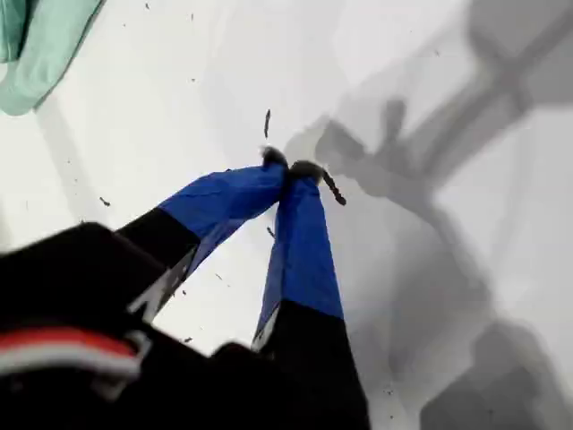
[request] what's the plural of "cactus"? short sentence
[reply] The plural of "cactus" is "cacti" or "cactuses".
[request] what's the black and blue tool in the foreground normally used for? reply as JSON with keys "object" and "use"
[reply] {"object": "gripper", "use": "grasping and picking up things"}
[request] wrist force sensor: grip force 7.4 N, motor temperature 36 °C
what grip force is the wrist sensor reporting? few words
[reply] 7.4 N
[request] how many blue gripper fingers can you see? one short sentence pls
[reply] There are two blue gripper fingers.
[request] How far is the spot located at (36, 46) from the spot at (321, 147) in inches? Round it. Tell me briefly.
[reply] Around 9 inches.
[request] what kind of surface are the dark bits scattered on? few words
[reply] a plain white surface
